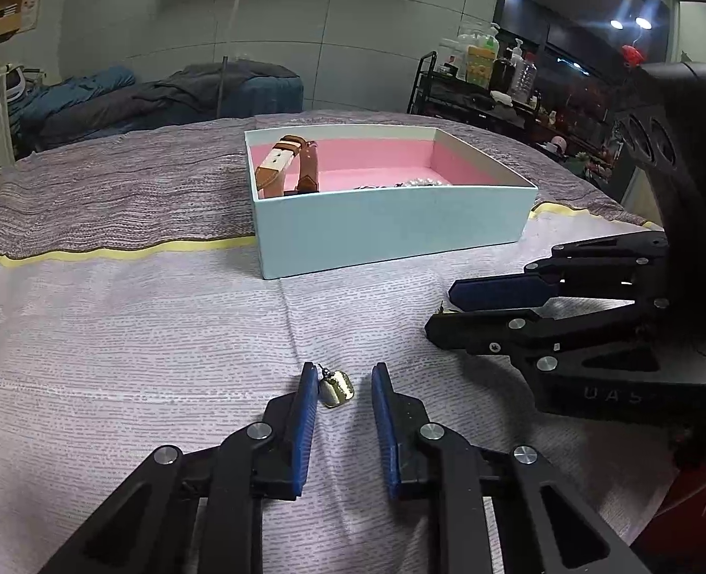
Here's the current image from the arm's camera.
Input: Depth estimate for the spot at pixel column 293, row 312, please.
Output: 6.0in.
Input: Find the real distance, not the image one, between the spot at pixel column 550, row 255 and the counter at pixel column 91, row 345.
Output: 12.2in.
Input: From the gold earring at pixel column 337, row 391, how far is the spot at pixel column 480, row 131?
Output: 23.7in.
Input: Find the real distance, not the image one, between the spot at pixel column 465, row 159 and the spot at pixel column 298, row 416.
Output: 10.6in.
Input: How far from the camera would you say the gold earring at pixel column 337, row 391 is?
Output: 4.6in.
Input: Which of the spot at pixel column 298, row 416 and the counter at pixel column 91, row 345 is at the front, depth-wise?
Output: The spot at pixel column 298, row 416.
